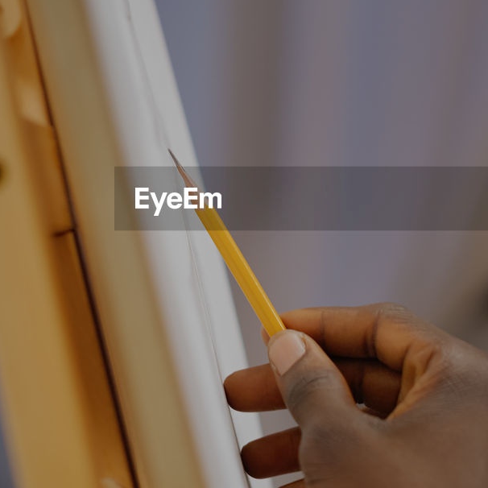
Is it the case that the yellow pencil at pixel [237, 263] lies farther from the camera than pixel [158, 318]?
yes
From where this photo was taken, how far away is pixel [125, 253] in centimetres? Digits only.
19.7
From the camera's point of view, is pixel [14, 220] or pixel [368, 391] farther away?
pixel [368, 391]
